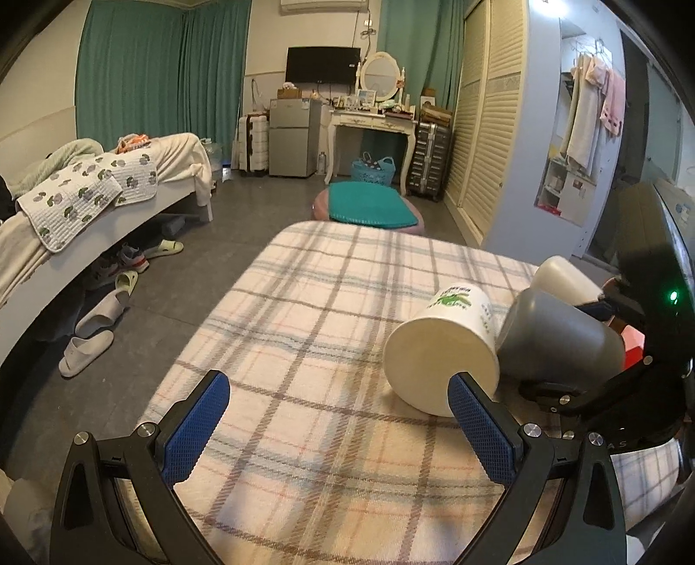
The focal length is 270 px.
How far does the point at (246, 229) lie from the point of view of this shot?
57.9 inches

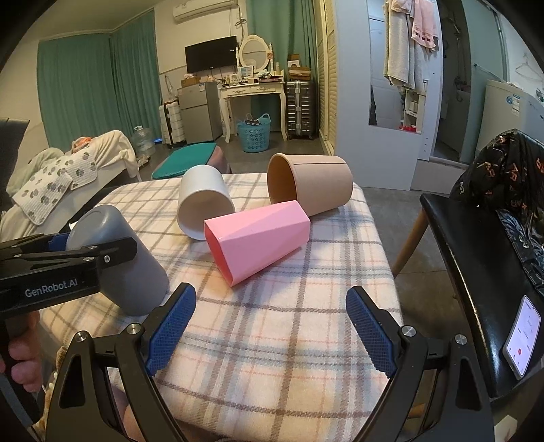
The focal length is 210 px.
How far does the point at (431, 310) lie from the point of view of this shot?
24.1 inches

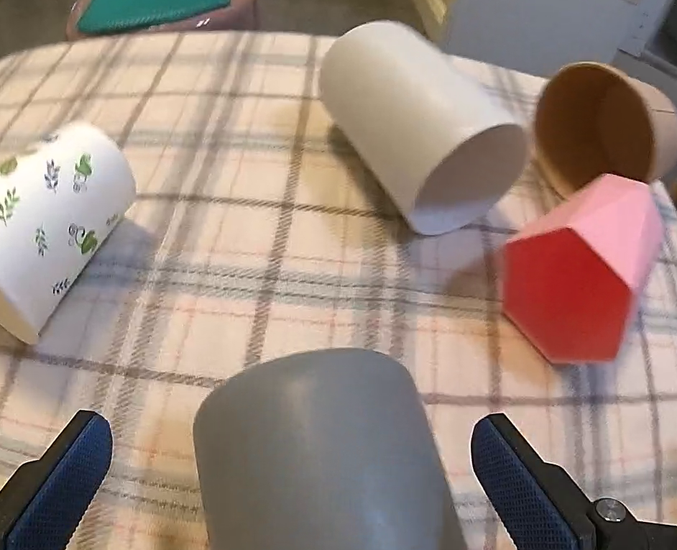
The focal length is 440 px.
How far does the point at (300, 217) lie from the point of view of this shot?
8.4 inches

